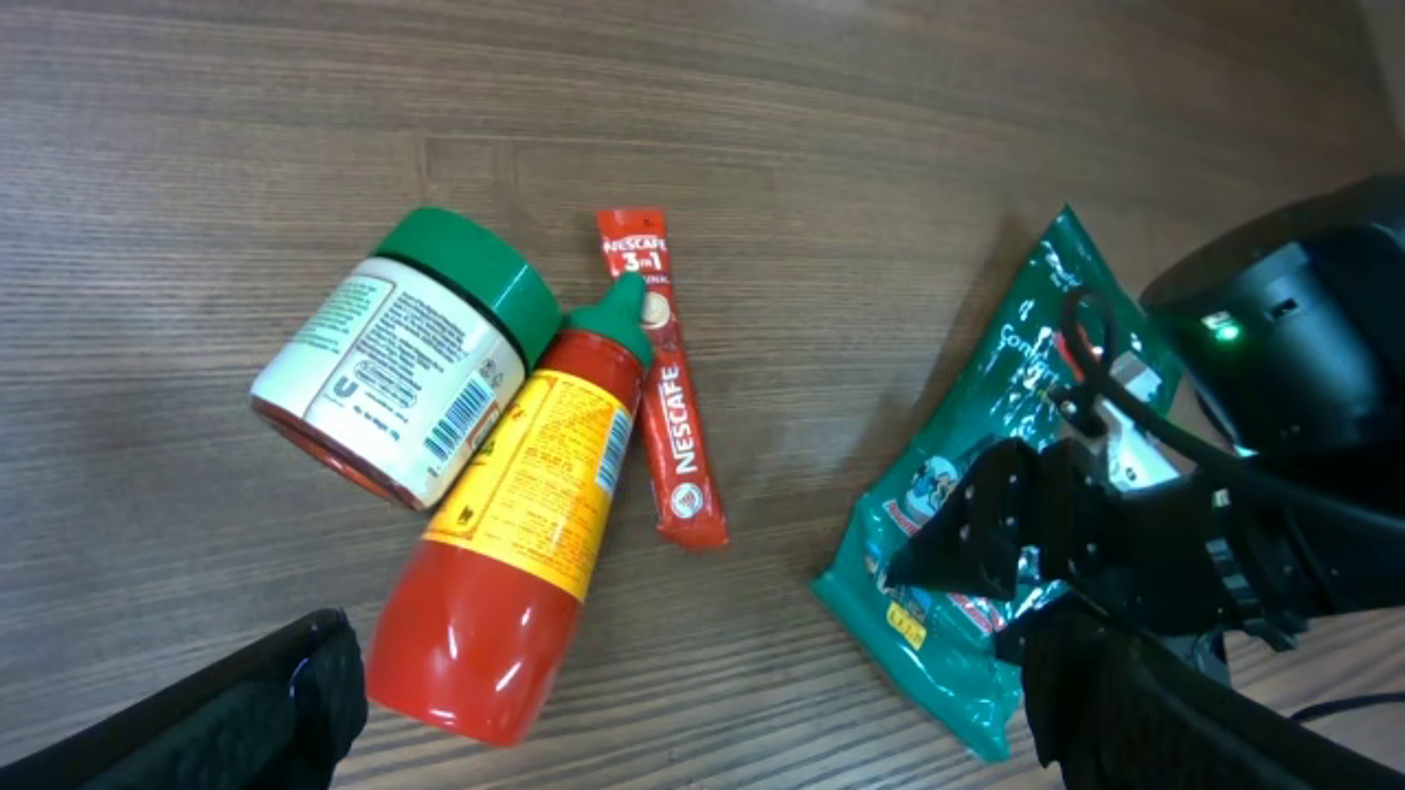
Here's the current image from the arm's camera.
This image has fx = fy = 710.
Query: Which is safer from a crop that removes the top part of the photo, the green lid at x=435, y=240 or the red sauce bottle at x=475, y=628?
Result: The red sauce bottle.
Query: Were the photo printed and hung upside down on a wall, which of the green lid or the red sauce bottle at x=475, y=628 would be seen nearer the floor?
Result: The green lid.
